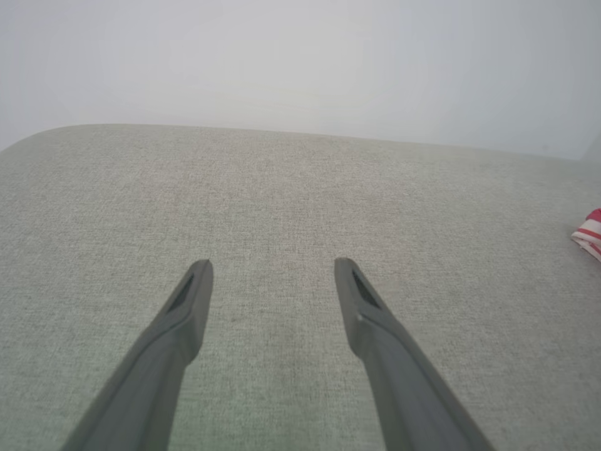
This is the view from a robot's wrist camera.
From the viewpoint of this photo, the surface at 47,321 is 0.16 meters away.
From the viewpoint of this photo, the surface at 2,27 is 0.43 meters away.
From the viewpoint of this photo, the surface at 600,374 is 0.18 meters away.
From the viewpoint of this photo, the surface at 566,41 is 0.52 meters away.
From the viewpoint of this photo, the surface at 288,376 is 0.16 meters away.
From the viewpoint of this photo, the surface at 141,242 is 0.21 meters away.
